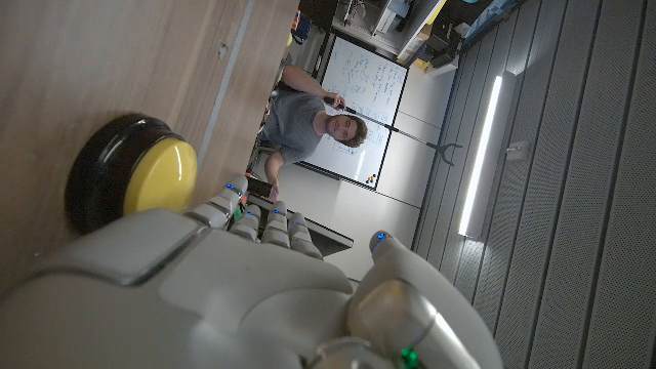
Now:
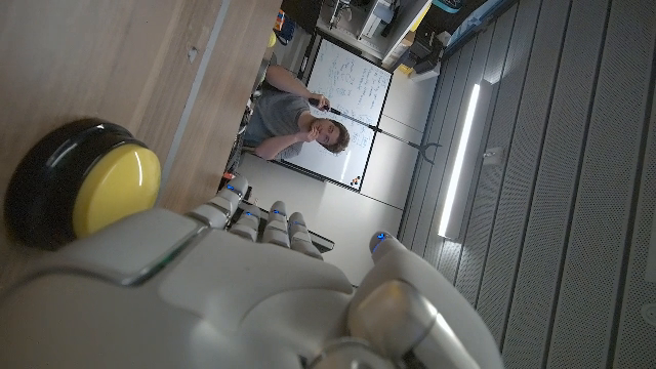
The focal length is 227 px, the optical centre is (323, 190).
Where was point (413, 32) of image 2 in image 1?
[430, 25]
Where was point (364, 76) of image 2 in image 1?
[379, 72]
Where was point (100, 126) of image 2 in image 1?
[142, 121]
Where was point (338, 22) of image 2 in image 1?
[352, 18]
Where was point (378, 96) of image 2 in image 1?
[394, 93]
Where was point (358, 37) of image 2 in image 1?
[372, 33]
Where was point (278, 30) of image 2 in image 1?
[294, 29]
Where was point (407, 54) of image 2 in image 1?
[423, 48]
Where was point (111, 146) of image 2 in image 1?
[154, 140]
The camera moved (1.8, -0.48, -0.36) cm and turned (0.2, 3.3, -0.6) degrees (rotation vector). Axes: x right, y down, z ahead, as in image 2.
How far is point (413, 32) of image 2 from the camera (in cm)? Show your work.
Same point in image 1: (430, 25)
Lens distortion: small, but non-square pixels can throw off triangulation
Estimated depth ≈ 199.3 cm
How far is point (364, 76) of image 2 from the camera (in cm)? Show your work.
Same point in image 1: (379, 72)
Lens distortion: small, but non-square pixels can throw off triangulation
Estimated depth ≈ 219.3 cm
